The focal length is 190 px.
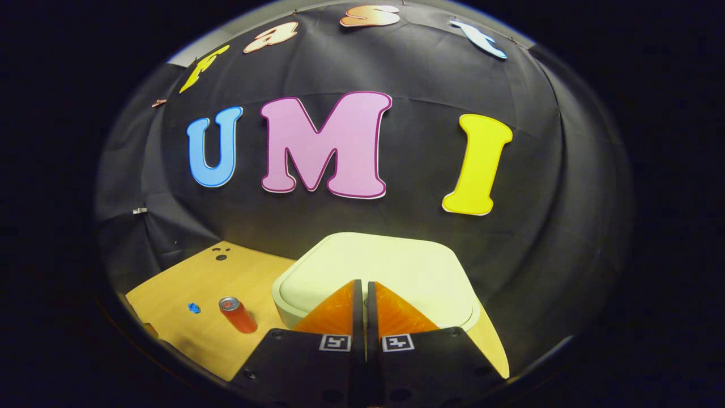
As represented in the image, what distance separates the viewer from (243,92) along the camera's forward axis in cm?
35.1

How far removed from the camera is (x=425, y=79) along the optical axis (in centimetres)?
30.5

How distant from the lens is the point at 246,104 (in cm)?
37.0

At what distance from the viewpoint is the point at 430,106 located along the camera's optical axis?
33.2 cm

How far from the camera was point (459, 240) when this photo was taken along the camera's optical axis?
1.506 feet

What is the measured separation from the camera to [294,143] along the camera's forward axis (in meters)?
0.41

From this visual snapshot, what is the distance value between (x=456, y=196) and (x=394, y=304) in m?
0.38

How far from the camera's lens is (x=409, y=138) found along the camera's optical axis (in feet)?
1.22

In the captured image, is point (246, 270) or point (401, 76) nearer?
point (401, 76)

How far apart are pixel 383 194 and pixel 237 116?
51.3cm

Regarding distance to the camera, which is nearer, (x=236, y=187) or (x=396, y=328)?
(x=396, y=328)

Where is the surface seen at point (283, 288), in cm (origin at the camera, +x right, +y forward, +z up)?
(-8.0, 15.7, -9.2)

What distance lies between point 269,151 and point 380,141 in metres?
0.30

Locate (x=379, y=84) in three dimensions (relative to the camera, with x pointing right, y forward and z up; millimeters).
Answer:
(41, 329, 328)

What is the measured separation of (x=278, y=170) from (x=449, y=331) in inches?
19.99

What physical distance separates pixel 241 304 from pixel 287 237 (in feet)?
1.01

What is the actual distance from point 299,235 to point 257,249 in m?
0.27

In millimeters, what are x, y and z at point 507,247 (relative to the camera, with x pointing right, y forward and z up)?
(473, 438, -143)

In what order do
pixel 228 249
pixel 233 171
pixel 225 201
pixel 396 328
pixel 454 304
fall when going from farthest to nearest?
pixel 228 249
pixel 225 201
pixel 233 171
pixel 454 304
pixel 396 328

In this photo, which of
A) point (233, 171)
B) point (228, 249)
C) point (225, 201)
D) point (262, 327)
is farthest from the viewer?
point (228, 249)

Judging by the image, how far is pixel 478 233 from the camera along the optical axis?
440 millimetres

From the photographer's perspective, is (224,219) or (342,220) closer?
(342,220)

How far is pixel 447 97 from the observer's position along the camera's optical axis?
31.4cm
